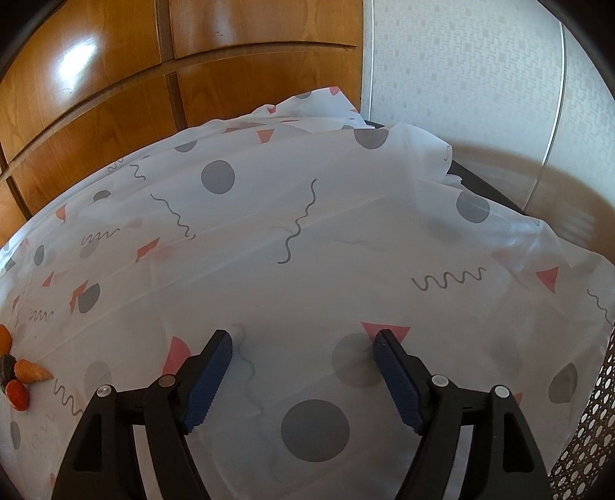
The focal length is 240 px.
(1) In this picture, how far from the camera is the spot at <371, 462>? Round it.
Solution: In camera coordinates, the spot at <371, 462> has a depth of 0.08m.
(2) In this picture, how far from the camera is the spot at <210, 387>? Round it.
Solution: In camera coordinates, the spot at <210, 387> has a depth of 0.08m.
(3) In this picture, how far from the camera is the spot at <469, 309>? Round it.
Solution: In camera coordinates, the spot at <469, 309> has a depth of 0.12m.
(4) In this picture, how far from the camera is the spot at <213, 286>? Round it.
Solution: In camera coordinates, the spot at <213, 286> has a depth of 0.14m.
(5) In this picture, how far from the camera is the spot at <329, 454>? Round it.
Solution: In camera coordinates, the spot at <329, 454> has a depth of 0.08m.
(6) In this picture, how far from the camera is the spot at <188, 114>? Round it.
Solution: In camera coordinates, the spot at <188, 114> has a depth of 0.31m.
